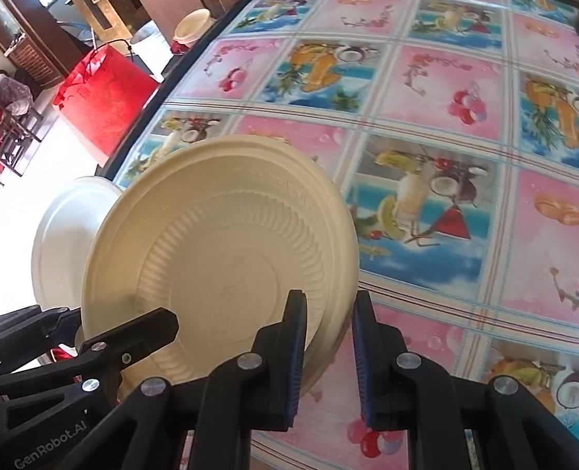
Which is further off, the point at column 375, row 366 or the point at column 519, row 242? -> the point at column 519, row 242
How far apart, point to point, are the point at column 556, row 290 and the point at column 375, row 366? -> about 20.6 centimeters
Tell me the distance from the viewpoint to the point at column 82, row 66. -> about 64.9 centimeters
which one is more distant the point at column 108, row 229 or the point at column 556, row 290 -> the point at column 556, row 290
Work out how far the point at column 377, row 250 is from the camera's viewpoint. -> about 23.9 centimeters
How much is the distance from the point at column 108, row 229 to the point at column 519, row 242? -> about 28.0 centimeters
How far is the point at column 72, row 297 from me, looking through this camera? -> about 24.2 centimeters
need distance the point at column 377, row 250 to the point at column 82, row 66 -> about 88.6 centimeters
